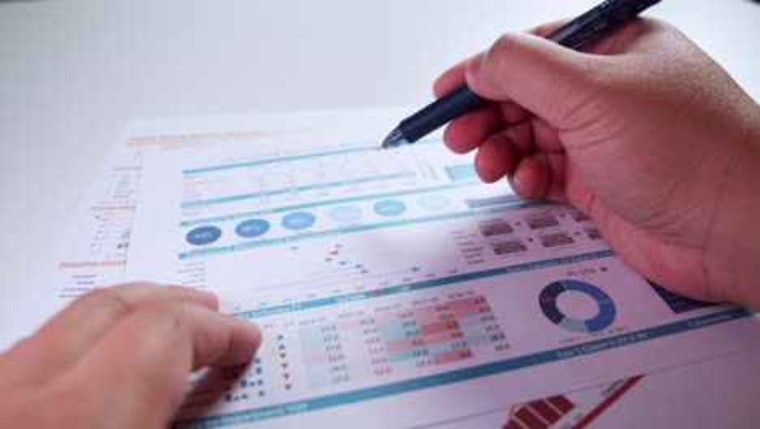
I'd like the distance from the camera to the pen barrel at (x=439, y=112).
0.299 m
I'd like the distance from the camera to the point at (x=260, y=64).
0.373 m
I'd like the distance from the camera to the point at (x=720, y=181).
0.247 m
I'd like the distance from the camera to the point at (x=244, y=163).
0.308 m
I'd like the distance from the camera to the point at (x=285, y=169).
0.305 m
